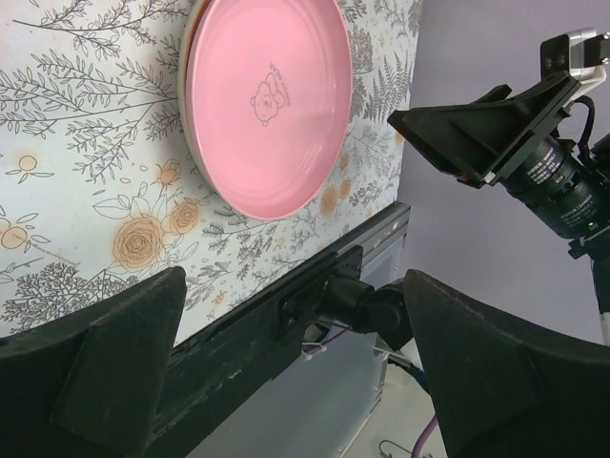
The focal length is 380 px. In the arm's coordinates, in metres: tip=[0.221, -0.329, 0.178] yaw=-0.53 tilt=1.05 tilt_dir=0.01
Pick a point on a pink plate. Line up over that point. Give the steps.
Pink plate: at (268, 97)
Spot straight below the gripper: (84, 203)
Offset right in the picture ≈ 0.163 m
Offset up in the picture ≈ 0.053 m
Picture right, in the arm's axes = (cos(yaw), sin(yaw)) = (cos(-0.53), sin(-0.53)) = (0.863, -0.506)
Picture up, in the arm's axes = (-sin(yaw), cos(yaw)) = (0.506, 0.863)
Move = offset right × picture right + offset up × picture up = 0.163 × (0.863, -0.506) + 0.053 × (0.506, 0.863) = (0.167, -0.037) m
Goal = tip + move = (0.221, -0.329) + (0.167, -0.037) = (0.388, -0.366) m
Distance to move = √(0.167² + (-0.037)²) = 0.171 m
Lined up before the move (within 0.02 m)? 0.171 ≥ 0.02, so no
